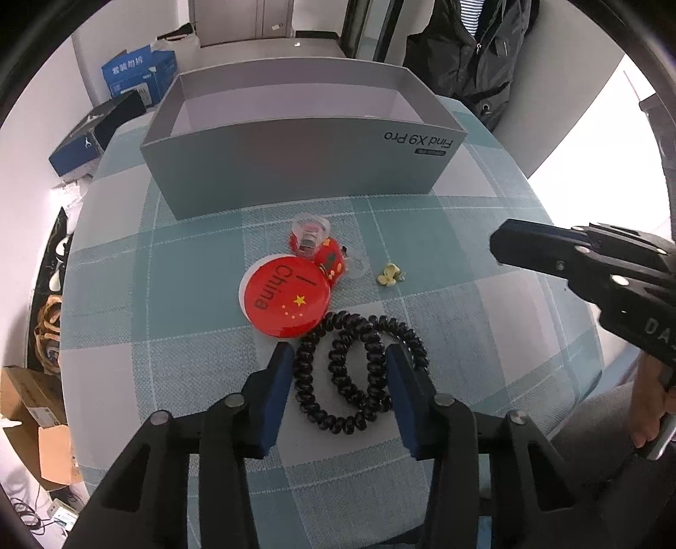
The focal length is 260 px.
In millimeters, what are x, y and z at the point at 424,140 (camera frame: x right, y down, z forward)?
(49, -84, 125)

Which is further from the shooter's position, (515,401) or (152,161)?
(515,401)

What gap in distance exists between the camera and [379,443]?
4.47 inches

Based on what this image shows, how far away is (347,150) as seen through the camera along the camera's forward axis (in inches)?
4.94

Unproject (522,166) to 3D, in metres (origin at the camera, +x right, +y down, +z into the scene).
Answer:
(0.349, -0.229, 0.359)

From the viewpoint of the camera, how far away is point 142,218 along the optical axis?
0.135m

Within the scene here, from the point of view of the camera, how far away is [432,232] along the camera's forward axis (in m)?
0.166

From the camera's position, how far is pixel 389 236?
0.159 m

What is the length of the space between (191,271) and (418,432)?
13.4 centimetres

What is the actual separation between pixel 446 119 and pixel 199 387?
21.3cm

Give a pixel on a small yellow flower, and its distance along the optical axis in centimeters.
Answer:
(391,274), 14.2 centimeters

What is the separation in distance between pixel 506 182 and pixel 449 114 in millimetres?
127

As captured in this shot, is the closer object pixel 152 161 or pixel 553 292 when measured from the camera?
pixel 152 161

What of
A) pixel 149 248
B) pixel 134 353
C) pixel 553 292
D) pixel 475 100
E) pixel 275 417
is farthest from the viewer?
pixel 475 100

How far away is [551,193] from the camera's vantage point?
389mm

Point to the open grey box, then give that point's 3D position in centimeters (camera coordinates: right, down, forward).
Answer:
[295, 169], at (-2.3, -6.5, 13.1)

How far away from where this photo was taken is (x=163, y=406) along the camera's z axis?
3.96 inches

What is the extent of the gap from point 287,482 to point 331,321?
0.086m

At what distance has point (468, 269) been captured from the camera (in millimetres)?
160
